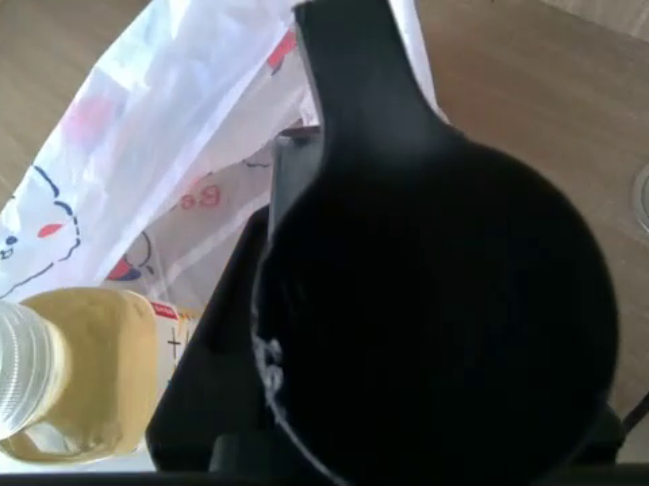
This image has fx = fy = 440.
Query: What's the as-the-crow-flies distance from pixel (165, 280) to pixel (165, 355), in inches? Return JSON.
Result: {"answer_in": 4.6}
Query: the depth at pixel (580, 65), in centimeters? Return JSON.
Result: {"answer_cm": 28.8}
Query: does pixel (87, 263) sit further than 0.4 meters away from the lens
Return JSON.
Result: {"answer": false}
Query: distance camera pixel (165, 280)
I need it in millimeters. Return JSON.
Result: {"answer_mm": 268}
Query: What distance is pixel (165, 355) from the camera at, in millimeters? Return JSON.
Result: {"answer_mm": 159}
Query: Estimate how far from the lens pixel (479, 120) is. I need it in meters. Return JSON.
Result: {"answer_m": 0.293}
